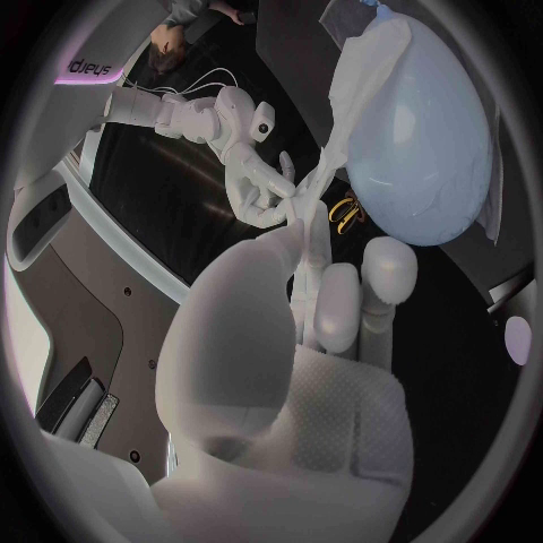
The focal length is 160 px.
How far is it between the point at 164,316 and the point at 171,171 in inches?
40.54

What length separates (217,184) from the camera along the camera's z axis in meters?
1.078

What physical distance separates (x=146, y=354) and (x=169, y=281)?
26.61 inches

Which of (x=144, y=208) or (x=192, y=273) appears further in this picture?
(x=192, y=273)

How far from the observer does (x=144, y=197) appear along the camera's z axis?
39.89 inches

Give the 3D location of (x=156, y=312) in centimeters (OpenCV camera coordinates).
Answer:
(-107.3, 29.4, 116.5)

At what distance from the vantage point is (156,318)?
114.5 centimetres

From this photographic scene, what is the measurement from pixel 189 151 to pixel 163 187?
34.5 centimetres

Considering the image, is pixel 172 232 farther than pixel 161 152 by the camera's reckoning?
Yes

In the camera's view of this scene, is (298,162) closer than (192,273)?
Yes

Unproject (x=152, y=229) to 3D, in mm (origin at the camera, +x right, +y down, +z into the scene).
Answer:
(-1165, -340, 1193)

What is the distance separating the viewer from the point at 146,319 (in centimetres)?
105.4

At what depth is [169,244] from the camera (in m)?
1.315

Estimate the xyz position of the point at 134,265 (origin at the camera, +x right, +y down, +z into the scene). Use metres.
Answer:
(-1.332, -0.060, 1.119)

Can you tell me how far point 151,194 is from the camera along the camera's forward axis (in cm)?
101.4

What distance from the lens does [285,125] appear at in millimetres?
898

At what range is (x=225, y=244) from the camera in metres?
1.381

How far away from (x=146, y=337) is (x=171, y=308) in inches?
14.49

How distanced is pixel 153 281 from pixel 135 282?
0.638 ft

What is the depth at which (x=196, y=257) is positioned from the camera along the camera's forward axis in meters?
1.429

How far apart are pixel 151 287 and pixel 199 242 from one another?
60.9 cm
